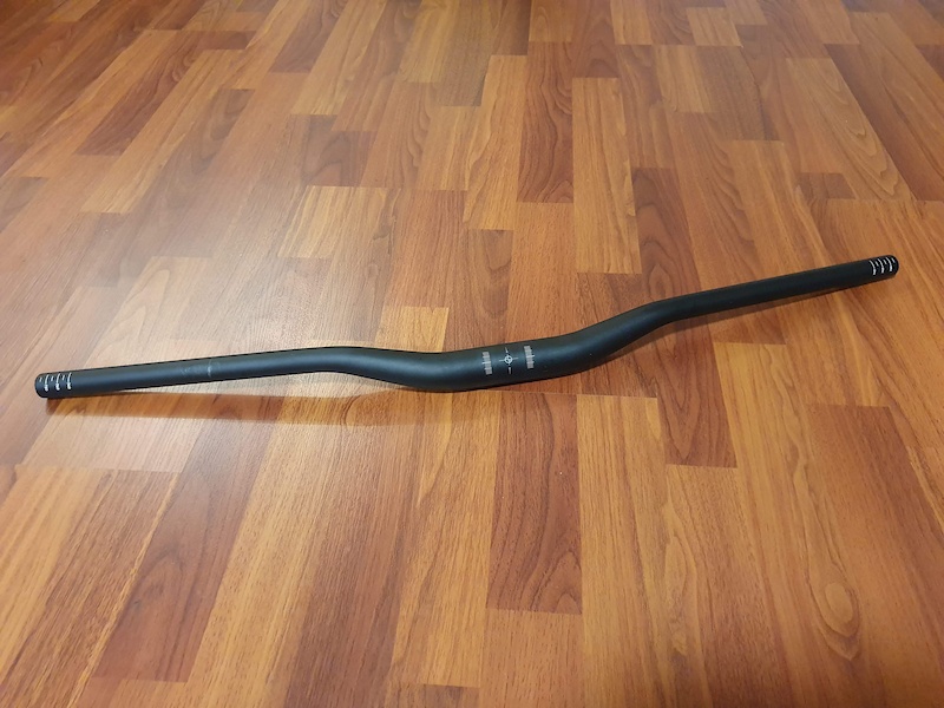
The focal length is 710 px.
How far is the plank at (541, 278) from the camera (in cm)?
71.6
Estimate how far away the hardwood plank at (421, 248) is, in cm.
77.1
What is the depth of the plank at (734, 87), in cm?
99.5
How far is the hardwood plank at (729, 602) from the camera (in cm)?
49.6
